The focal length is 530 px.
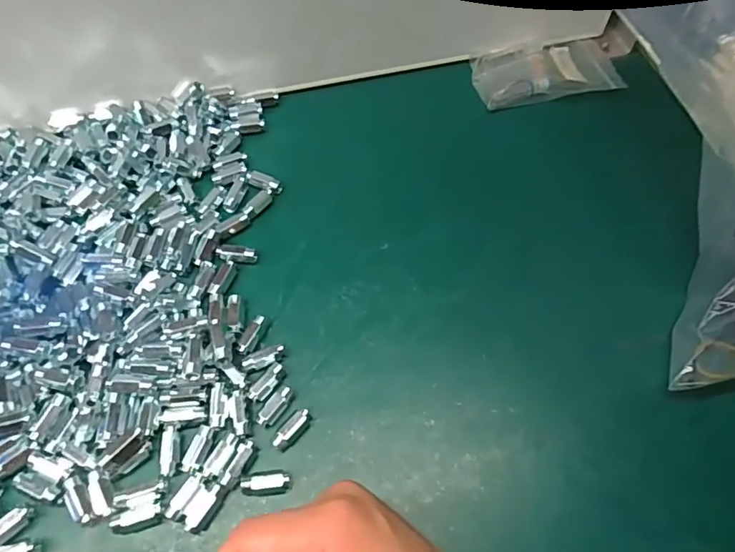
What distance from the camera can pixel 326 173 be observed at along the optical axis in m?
0.42

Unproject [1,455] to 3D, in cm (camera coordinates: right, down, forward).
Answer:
(-21.1, 10.3, 30.4)

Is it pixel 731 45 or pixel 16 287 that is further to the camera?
pixel 731 45

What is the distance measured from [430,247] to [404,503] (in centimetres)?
17.4

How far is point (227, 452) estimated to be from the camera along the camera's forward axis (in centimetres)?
30.9

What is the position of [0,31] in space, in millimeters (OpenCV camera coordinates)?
(-261, -174, 376)

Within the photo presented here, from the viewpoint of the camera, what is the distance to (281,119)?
44.6cm

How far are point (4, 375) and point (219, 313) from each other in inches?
5.15

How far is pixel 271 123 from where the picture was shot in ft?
1.45

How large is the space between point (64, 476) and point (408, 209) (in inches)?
11.08

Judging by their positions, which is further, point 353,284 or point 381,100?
point 381,100

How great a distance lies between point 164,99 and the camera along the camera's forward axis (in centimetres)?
43.2

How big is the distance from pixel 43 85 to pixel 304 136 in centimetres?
20.1

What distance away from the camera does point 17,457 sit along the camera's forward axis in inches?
11.95

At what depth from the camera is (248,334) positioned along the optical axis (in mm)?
343

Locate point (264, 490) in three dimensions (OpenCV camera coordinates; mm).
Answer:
(-58, 121, 298)

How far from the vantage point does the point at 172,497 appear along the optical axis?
297 mm

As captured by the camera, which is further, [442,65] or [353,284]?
[442,65]

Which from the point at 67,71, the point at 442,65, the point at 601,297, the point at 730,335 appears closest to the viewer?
the point at 730,335

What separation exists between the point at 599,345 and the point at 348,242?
0.610 feet

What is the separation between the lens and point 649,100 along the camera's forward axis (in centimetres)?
43.4

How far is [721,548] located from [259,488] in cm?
26.4

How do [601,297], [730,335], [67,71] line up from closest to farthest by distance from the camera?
[730,335] < [601,297] < [67,71]
